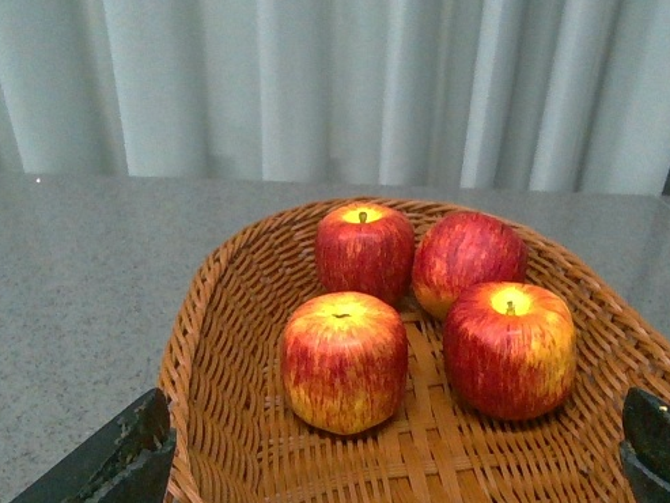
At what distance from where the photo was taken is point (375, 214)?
363 millimetres

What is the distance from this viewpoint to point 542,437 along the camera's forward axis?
275 millimetres

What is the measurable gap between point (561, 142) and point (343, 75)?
264 millimetres

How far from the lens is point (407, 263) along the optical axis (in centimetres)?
34.9

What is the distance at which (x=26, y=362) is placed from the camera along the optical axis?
345 mm

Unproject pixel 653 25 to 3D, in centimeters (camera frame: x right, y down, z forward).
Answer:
(34.1, -24.2, 58.9)

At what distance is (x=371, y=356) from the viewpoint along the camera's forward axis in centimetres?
24.9

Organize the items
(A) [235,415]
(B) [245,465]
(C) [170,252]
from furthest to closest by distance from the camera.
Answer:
(C) [170,252]
(A) [235,415]
(B) [245,465]

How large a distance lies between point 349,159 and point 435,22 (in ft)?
0.598

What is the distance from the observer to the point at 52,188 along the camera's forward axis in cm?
63.1

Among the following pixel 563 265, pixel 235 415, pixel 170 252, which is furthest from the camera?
pixel 170 252

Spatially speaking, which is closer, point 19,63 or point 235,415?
point 235,415

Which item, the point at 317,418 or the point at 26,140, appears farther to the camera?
the point at 26,140

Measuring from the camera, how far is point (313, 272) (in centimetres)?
40.0

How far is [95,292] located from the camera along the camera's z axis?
422 mm

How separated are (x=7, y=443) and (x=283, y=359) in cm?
15.8

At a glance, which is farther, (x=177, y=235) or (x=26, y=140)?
(x=26, y=140)

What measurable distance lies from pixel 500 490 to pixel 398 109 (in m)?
0.462

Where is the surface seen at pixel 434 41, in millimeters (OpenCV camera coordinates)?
(109, -230, 606)

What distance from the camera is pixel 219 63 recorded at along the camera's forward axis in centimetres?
64.7

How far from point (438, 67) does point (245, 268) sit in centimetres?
38.9

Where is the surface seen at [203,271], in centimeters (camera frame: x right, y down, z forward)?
(-7.9, 1.2, 32.5)

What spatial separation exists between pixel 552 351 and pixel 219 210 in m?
0.401
